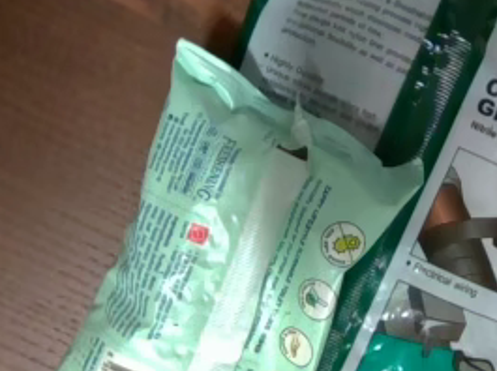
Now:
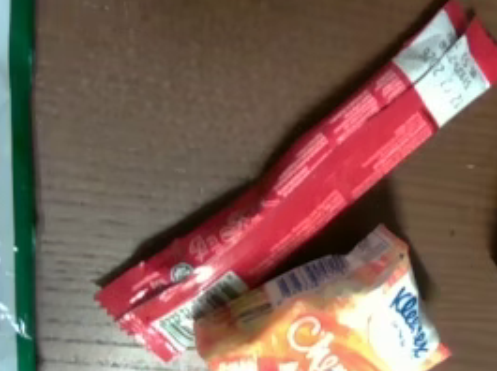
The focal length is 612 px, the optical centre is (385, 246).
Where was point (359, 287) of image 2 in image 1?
out of view
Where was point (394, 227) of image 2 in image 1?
out of view
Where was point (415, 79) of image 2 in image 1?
out of view
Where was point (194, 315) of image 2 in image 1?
out of view
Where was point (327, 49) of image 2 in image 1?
out of view
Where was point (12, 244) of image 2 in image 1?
out of view
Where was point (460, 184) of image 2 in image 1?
out of view
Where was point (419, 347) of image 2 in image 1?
out of view
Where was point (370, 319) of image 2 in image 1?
out of view
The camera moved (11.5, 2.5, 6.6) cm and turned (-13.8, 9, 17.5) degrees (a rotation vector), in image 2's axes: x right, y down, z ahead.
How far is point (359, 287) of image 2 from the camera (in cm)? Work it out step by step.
In image 1: out of view, so can't triangulate
Depth ≈ 18.6 cm
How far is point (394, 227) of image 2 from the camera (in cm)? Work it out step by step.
In image 1: out of view, so can't triangulate
Depth ≈ 22.6 cm
